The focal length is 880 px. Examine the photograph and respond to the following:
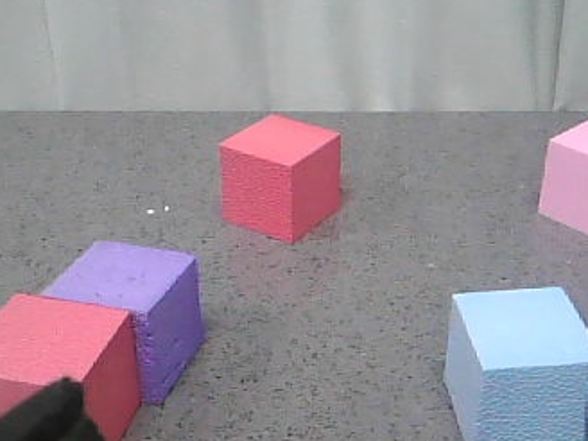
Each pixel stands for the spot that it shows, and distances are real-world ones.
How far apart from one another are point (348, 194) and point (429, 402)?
23.6 centimetres

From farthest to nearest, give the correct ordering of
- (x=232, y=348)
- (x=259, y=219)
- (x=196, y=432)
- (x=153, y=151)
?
(x=153, y=151)
(x=259, y=219)
(x=232, y=348)
(x=196, y=432)

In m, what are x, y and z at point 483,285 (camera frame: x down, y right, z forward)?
(0.042, 0.121, 0.556)

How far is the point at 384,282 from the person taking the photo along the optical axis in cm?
56.3

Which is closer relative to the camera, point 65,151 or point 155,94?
point 65,151

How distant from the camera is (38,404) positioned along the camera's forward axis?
98mm

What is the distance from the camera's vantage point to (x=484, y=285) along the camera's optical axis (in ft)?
1.823

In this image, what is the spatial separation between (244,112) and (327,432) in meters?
0.420

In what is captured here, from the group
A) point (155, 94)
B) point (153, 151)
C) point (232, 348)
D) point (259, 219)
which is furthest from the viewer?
point (155, 94)

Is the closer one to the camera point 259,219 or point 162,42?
point 259,219

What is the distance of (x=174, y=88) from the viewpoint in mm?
798

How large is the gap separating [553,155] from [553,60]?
202 millimetres

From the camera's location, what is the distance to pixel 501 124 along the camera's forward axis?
77.0cm

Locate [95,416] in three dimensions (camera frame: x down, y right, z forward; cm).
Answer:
(9.1, -9.1, 41.4)

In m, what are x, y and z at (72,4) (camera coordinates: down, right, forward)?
(-0.178, -0.182, 0.758)

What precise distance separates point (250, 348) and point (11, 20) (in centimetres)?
41.2

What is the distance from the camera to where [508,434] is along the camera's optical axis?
0.417 metres

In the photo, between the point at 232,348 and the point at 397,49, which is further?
the point at 397,49

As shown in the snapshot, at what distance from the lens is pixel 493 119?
78.2cm

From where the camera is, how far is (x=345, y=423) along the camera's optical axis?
0.451 m

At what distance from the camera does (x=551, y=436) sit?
0.420m

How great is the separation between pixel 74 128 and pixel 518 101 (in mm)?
394

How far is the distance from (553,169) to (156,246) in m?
0.281
